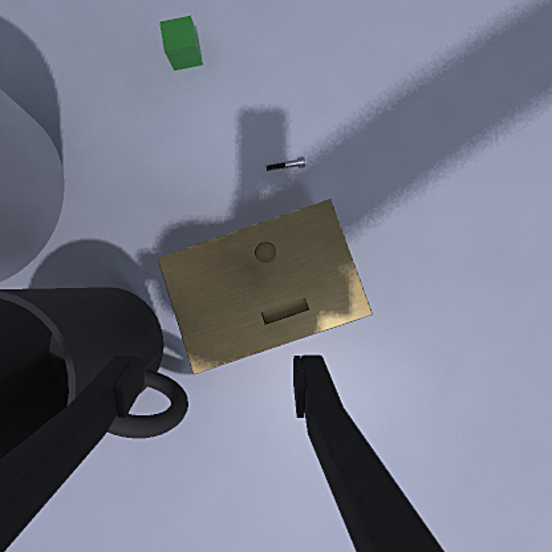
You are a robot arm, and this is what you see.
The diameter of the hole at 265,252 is 1.2 cm.
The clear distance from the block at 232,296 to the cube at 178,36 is 13.9 cm.
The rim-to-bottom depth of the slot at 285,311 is 0.9 cm.
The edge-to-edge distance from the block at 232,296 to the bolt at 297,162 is 3.7 cm.
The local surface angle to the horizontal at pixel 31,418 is 90 deg.
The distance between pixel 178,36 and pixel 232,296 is 18.8 cm.
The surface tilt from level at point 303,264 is 0 deg.
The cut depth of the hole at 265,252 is 0.7 cm.
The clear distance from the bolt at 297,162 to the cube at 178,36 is 9.3 cm.
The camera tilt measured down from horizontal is 88 deg.
